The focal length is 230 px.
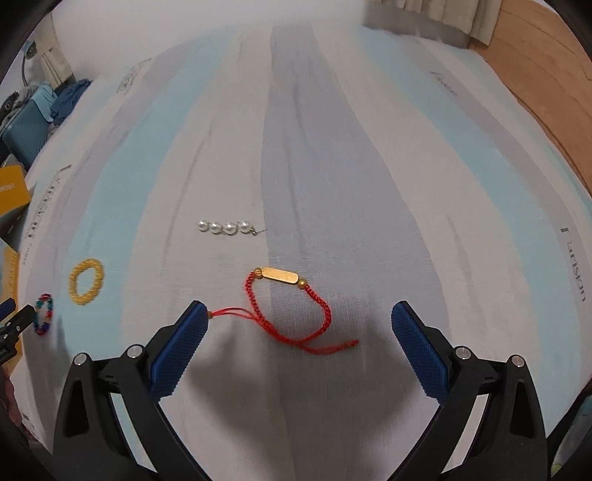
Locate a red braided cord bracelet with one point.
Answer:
[292,315]

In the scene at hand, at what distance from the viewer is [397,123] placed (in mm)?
299

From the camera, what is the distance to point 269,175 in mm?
236

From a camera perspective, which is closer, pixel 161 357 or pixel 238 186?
pixel 161 357

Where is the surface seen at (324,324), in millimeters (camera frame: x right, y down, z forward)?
(16, 62, 161)

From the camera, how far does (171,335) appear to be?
0.076 m

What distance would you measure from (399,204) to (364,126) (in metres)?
0.145

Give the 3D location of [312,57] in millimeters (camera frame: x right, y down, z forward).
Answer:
(24, -461, 438)

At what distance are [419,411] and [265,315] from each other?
0.150 meters

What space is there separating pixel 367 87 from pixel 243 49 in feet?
1.391

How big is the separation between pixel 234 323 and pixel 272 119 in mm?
276

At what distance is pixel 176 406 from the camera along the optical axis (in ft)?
0.410

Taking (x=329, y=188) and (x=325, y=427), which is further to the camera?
(x=329, y=188)

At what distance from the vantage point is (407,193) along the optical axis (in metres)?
0.225

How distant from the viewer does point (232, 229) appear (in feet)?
0.642

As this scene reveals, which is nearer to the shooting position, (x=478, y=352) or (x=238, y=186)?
(x=478, y=352)

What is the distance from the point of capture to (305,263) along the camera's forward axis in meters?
0.185

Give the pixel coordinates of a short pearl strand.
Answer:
(224,226)

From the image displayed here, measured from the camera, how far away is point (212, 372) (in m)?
0.141
